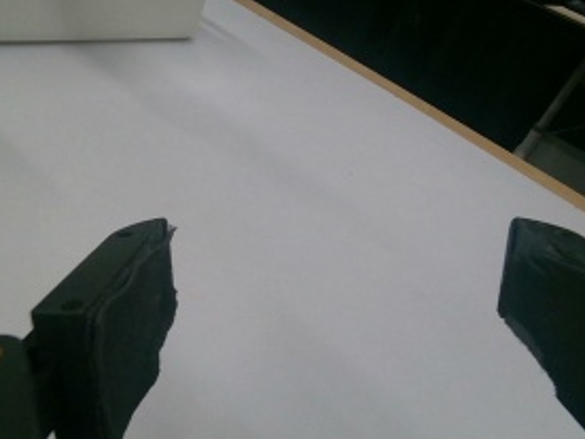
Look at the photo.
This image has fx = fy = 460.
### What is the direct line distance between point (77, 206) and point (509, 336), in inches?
9.0

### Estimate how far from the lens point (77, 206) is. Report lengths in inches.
8.5

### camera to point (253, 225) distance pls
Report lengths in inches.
9.7

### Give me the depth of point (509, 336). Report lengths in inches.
9.6

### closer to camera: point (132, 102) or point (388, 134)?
point (132, 102)

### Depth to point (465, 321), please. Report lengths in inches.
9.5

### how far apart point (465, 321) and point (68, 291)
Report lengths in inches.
8.5

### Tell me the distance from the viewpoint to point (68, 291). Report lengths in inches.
2.7

